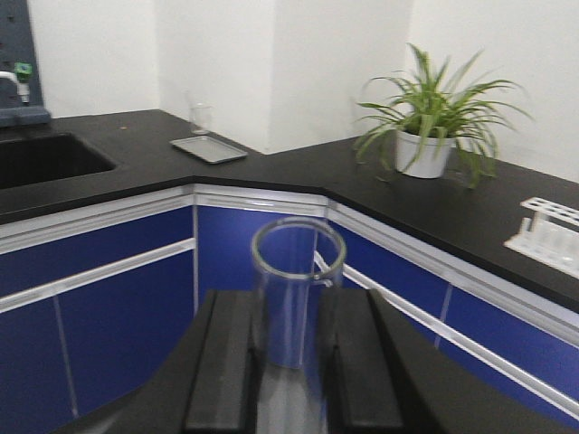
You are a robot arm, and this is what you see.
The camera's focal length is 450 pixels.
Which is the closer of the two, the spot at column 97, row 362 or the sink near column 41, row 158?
the spot at column 97, row 362

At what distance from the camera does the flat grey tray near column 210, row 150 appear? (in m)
1.381 m

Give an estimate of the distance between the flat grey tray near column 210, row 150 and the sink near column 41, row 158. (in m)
0.540 m

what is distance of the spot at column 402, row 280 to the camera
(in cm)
110.7 cm

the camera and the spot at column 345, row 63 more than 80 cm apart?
yep

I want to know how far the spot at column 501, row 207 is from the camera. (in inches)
45.6 in

